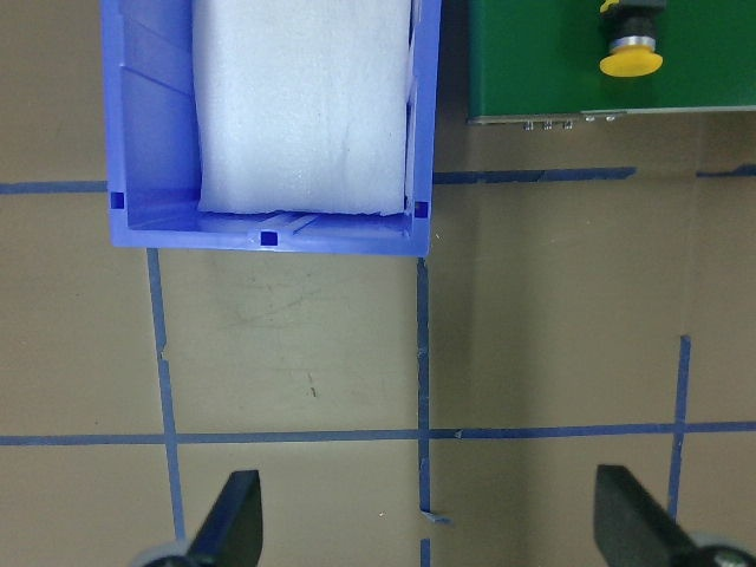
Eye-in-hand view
Lengthwise, the yellow-capped button at (631,59) comes in at around 40 millimetres.
The width across the yellow-capped button at (631,59) works out to 21 millimetres.
The yellow-capped button at (631,59) has a depth from the camera of 368 millimetres.
